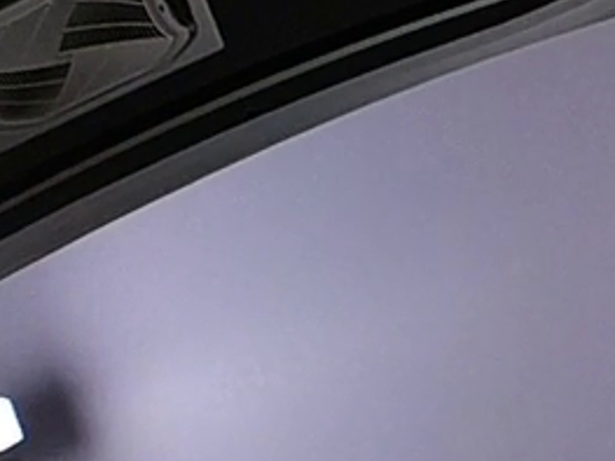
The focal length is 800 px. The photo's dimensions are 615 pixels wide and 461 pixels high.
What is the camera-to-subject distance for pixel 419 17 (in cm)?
311.6

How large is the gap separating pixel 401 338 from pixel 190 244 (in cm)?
23.5

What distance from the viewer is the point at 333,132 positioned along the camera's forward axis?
2.710 ft

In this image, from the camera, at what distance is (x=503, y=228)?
78.3 cm

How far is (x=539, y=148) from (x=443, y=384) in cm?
26.5

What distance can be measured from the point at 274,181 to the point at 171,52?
1.895m

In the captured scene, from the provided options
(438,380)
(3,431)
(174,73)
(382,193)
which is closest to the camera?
(3,431)

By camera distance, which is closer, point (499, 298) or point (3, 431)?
point (3, 431)

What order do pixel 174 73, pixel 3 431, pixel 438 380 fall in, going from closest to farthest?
pixel 3 431, pixel 438 380, pixel 174 73

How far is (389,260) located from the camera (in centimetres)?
78.7

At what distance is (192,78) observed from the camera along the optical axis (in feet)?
9.246

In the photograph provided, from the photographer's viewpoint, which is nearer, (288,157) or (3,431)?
(3,431)

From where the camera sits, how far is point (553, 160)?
79.5cm

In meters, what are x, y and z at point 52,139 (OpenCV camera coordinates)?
(-0.933, -0.345, 2.813)

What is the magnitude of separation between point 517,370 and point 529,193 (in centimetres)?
18.3

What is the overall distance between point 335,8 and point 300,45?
0.717 ft

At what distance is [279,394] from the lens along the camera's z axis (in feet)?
2.517

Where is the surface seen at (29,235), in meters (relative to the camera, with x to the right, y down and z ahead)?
(-1.094, -0.008, 3.013)

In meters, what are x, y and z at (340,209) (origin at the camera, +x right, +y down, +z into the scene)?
(0.033, -0.021, 0.805)

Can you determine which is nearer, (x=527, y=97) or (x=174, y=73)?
(x=527, y=97)

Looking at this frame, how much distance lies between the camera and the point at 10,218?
302.4 centimetres

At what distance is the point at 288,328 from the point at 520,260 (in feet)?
0.787

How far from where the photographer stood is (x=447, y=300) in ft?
2.528
